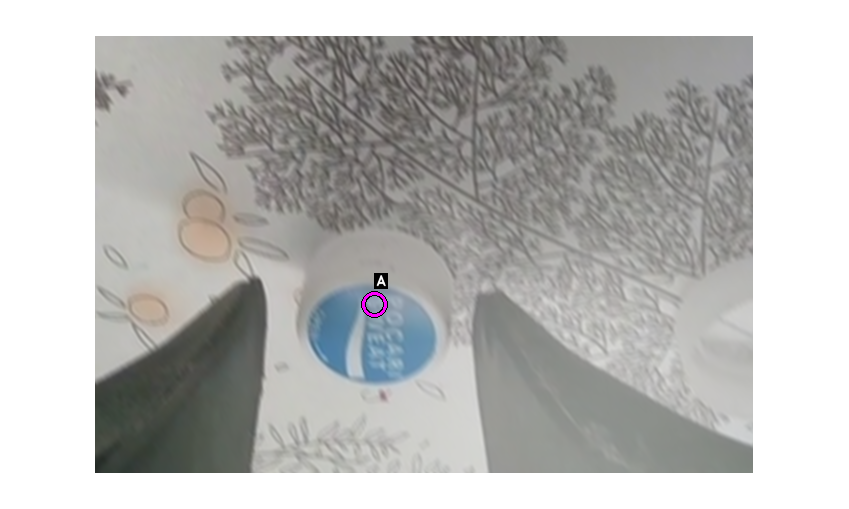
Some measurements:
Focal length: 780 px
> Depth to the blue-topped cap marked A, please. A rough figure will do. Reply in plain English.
The blue-topped cap marked A is at a depth of 14 cm.
